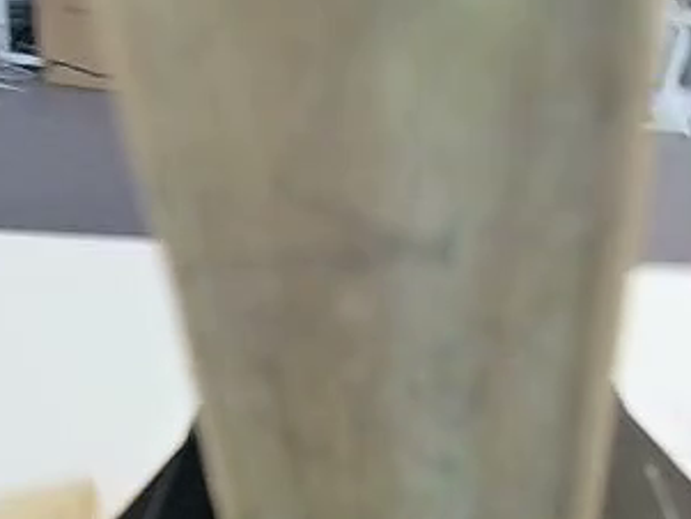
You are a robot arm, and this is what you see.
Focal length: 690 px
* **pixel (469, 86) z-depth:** 0.043 meters.
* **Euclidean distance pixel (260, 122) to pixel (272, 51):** 0.004 meters.
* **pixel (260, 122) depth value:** 0.044 meters.
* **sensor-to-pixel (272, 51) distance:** 0.043 meters.
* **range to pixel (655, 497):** 0.059 meters.
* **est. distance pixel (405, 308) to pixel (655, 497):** 0.032 meters.
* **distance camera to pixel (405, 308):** 0.046 meters.
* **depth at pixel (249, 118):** 0.044 meters.
